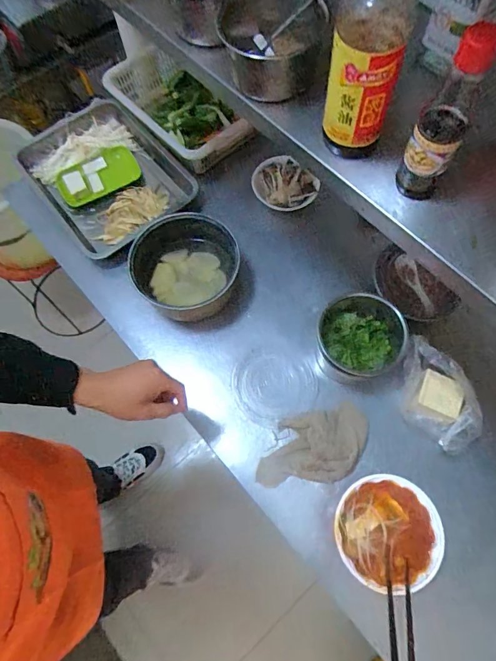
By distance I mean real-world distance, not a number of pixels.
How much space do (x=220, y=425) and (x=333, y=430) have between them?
0.692 feet

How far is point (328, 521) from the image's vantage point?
74.4 centimetres

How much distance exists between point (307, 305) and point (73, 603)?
0.688 metres

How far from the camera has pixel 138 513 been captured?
1.406 meters

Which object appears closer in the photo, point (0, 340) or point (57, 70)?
point (0, 340)

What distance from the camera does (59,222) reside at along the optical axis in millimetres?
921

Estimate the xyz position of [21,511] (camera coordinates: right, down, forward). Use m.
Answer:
(-0.306, 0.244, 0.556)

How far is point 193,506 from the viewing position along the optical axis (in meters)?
1.431

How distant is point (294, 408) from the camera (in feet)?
2.544

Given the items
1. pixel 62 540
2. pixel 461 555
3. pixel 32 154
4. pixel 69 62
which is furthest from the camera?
pixel 69 62

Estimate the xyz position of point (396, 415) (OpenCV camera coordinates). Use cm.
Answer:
(27.3, 15.6, 75.8)

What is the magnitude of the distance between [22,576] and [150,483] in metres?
0.964

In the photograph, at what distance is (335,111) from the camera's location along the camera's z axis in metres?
0.443

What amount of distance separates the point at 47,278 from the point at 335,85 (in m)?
1.229

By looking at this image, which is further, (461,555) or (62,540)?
(461,555)

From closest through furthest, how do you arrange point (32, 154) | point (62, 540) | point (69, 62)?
point (62, 540)
point (32, 154)
point (69, 62)

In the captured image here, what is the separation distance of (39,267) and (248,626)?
50.99 inches

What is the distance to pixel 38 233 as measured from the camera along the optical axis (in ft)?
3.024

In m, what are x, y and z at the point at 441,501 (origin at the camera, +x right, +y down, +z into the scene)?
(0.356, 0.316, 0.758)

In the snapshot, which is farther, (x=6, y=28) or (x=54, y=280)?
(x=54, y=280)

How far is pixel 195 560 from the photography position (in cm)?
135.3

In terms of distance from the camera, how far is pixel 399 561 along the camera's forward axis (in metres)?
0.616

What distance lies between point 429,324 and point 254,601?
108.0 cm
